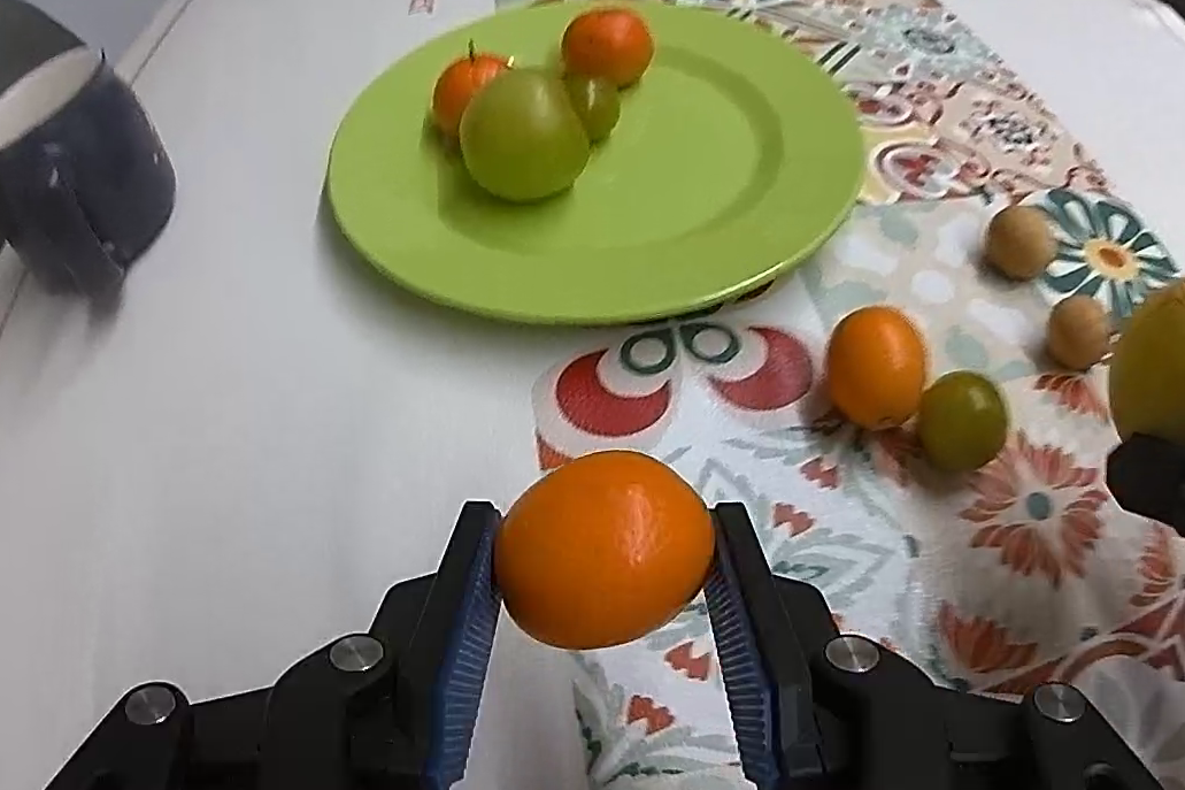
[request] From the camera, how far is the dark blue mug seen at (70, 161)?
[reply] Around 0.219 meters.
[request] Could you tell me whether the small round orange citrus fruit seen at (607, 545) would fit into a gap 0.01 meters wide? True or false?
[reply] False.
[request] Give the depth of the small round orange citrus fruit seen at (607, 545) relative to the camera.
[reply] Around 0.099 meters.
